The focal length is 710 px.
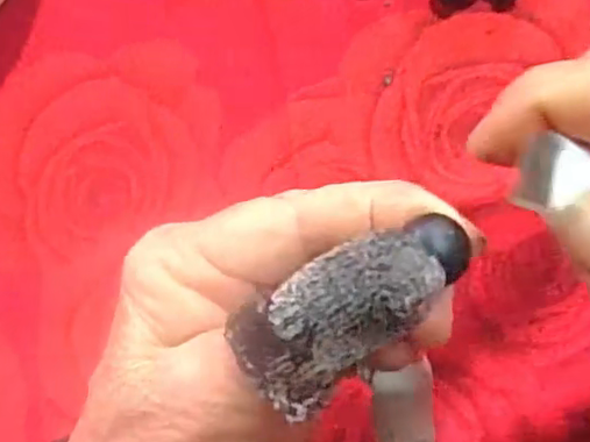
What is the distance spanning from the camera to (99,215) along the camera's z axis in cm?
28.0

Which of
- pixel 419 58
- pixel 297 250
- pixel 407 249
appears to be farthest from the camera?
pixel 419 58

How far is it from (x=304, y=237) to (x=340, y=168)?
0.331ft

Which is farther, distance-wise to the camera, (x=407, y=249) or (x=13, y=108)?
(x=13, y=108)

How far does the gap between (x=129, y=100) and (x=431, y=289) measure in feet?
0.574

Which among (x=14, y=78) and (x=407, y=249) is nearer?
(x=407, y=249)

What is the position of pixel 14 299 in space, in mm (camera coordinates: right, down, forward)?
(-114, 31, 289)

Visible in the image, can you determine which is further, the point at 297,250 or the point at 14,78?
the point at 14,78

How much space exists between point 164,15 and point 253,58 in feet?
0.132

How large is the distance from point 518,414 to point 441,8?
14.8cm

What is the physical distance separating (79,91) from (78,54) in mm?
15

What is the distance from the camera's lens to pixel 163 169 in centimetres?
27.7

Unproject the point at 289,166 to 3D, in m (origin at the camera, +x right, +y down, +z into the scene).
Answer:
(-0.002, -0.021, 0.269)

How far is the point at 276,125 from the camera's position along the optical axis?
27.0 centimetres

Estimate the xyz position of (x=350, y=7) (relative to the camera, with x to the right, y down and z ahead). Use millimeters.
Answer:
(21, -81, 264)

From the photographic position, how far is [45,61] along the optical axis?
0.279m

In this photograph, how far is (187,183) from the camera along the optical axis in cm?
27.6

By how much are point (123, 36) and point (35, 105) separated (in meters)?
0.046

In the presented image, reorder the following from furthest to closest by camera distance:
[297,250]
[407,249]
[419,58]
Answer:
[419,58], [297,250], [407,249]

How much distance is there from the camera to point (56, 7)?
276 mm

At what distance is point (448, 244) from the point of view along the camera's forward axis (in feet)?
0.503

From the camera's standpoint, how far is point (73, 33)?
10.89 inches

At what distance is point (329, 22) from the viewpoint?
0.870ft
